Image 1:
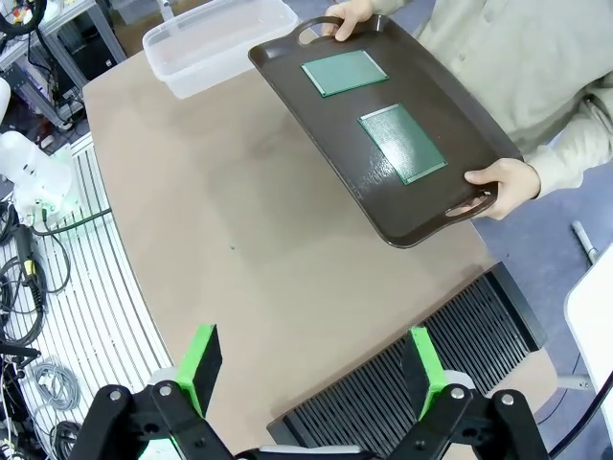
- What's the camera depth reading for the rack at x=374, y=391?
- Approximately 50.4 cm.
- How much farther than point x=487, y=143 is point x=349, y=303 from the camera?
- Depth difference is 9.9 cm.
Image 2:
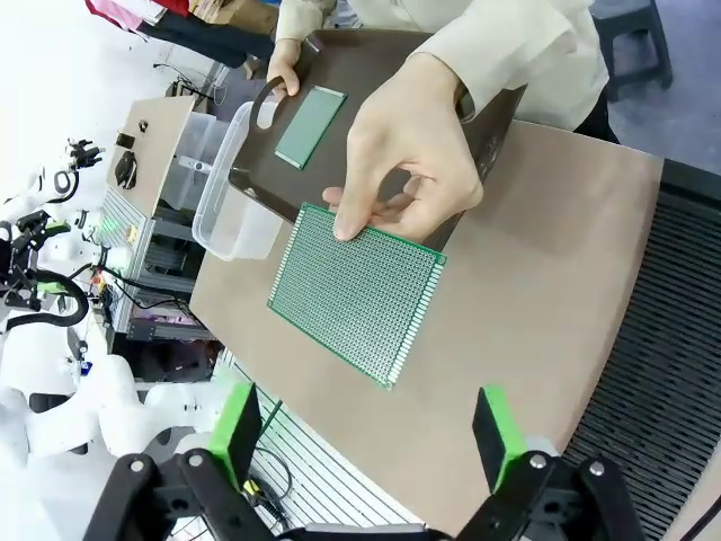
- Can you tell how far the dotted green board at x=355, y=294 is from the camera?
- Close to 25.3 cm.
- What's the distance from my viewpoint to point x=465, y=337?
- Its depth is about 53.9 cm.
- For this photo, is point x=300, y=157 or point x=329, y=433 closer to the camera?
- Point x=300, y=157, I think.
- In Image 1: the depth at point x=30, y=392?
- About 61.6 cm.
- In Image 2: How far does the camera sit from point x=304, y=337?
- It's 72.5 cm away.
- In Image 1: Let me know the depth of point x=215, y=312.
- Close to 56.1 cm.
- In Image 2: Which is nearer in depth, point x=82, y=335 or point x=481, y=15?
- It's point x=481, y=15.
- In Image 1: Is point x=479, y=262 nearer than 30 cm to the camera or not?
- nope
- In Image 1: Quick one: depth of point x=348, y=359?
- It's roughly 53.7 cm from the lens.
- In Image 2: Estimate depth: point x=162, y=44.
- 262.5 cm or so.
